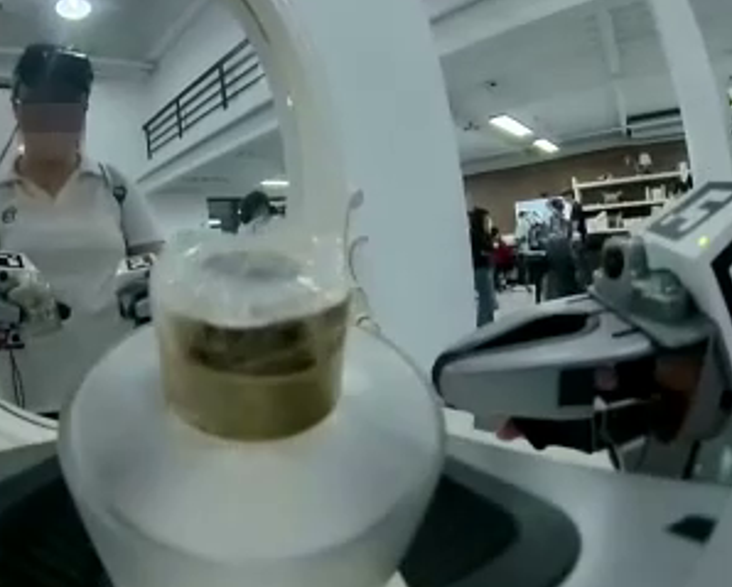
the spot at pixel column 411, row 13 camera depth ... 76.6 cm
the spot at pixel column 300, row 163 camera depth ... 45.3 cm
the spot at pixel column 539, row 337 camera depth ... 22.6 cm
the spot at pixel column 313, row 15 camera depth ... 45.1 cm
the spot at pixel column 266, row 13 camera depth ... 37.6 cm
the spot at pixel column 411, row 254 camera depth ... 65.8 cm
